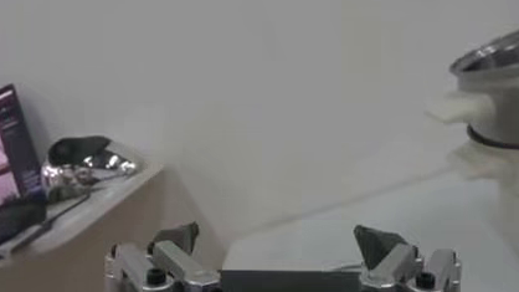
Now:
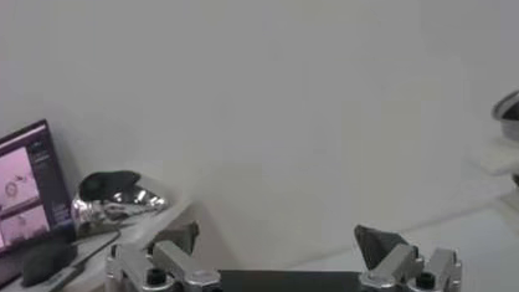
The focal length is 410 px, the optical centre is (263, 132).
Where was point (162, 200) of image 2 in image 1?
[132, 165]
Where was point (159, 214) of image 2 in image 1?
[129, 178]
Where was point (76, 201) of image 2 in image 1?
[46, 168]
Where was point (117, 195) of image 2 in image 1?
[87, 160]
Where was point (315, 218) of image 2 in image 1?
[286, 181]
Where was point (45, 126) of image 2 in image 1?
[12, 91]
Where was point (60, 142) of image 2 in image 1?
[28, 107]
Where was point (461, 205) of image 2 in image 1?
[425, 168]
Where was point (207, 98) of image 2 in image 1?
[178, 63]
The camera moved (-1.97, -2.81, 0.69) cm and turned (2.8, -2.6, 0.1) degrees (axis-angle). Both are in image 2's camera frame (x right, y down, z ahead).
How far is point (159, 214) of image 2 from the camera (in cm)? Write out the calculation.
Same point in image 1: (129, 178)
Lens distortion: small
With the camera's turn undone = (129, 178) rotated by (-2.8, 2.6, -0.1) degrees = (149, 198)
Shift in y = 198 - 214 = -16 px
Pixels from centre = 198 - 132 = 66 px
Depth = (focal length * move down - pixels from centre * move ahead) / shift = (410 * (-2.81) - 66 * 0.69) / (-16) = (-1152.1 - 45.54) / (-16) = -1197.64 / (-16) = 74.9 cm
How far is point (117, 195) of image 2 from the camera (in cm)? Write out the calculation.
Same point in image 1: (87, 160)
Lens distortion: small
With the camera's turn undone = (87, 160) rotated by (-2.8, 2.6, -0.1) degrees = (108, 180)
Shift in y = 180 - 195 = -15 px
Pixels from centre = 180 - 132 = 48 px
Depth = (focal length * move down - pixels from centre * move ahead) / shift = (410 * (-2.81) - 48 * 0.69) / (-15) = (-1152.1 - 33.12) / (-15) = -1185.22 / (-15) = 79.0 cm
